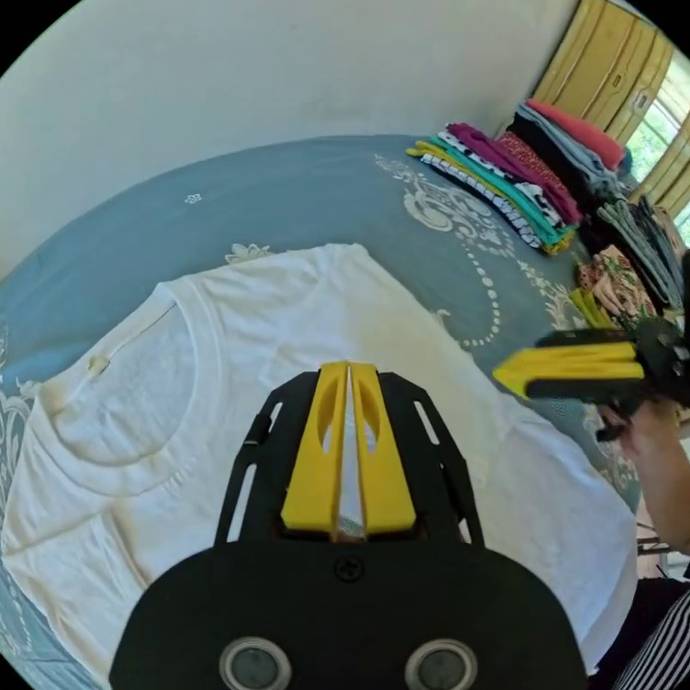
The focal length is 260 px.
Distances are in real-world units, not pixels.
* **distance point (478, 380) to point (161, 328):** 313 mm
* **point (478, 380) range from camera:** 239 mm
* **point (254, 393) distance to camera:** 199 mm
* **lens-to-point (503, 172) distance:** 418 mm
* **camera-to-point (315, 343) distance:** 231 mm
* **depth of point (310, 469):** 70 mm
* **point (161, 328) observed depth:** 206 mm
